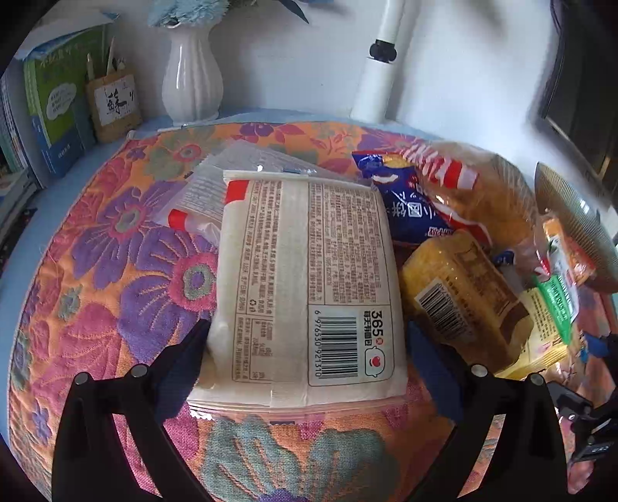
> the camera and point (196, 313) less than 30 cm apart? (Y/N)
Y
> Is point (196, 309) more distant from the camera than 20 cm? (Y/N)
N
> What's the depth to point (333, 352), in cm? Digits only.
9.2
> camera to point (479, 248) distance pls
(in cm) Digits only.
10.4
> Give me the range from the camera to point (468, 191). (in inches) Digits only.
3.9
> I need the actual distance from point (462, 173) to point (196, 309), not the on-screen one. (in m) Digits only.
0.160
